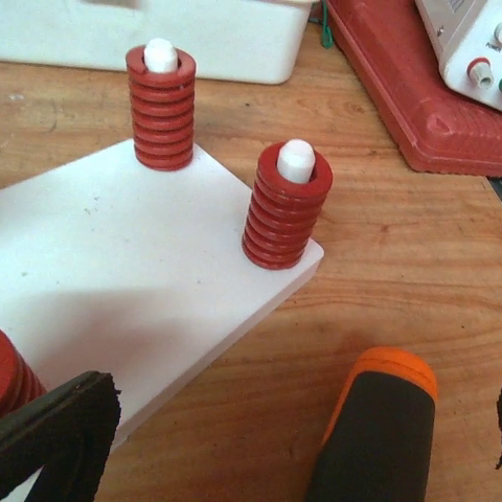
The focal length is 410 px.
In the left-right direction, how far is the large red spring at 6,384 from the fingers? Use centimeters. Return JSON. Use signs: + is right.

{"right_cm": -6.5}

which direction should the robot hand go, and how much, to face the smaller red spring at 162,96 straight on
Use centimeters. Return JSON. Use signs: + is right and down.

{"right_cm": -6.4, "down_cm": -5.2}

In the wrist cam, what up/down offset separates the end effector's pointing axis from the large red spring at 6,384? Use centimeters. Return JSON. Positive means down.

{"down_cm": -0.7}

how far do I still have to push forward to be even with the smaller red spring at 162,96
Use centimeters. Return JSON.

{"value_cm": 11.4}

